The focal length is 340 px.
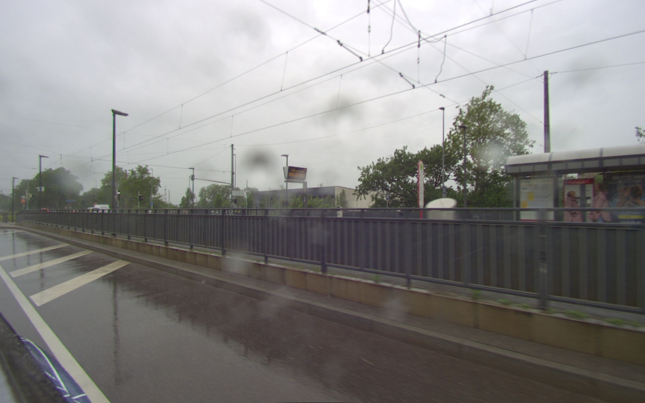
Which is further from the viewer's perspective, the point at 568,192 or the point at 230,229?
the point at 568,192

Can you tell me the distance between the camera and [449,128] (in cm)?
3092

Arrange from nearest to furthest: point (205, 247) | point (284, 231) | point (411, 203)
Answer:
point (284, 231)
point (205, 247)
point (411, 203)

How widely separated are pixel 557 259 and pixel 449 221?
13220 millimetres

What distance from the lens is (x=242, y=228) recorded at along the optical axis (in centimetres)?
656

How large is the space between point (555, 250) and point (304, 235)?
331 centimetres

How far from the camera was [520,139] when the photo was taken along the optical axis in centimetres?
2681

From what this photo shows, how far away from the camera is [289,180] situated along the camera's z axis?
68.8ft

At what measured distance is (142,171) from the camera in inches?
3052

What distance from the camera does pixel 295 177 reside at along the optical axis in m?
21.1

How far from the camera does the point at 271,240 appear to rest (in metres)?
6.00

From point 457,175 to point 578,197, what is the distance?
23.1m

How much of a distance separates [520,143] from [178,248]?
2967 cm

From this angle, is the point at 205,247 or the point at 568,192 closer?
the point at 205,247

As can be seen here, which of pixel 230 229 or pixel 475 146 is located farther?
pixel 475 146

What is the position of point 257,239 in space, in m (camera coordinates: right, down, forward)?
(-1.13, 0.72, 6.26)

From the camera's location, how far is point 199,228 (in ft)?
25.3

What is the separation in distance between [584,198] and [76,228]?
824 inches

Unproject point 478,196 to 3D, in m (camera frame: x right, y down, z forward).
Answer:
(13.34, -0.27, 27.78)

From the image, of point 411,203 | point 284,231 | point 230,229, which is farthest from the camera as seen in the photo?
point 411,203

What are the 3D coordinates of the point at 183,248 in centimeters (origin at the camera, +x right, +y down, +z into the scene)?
(-333, 117, 834)

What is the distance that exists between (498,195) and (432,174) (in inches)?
285

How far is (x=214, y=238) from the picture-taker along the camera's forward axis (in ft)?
23.9
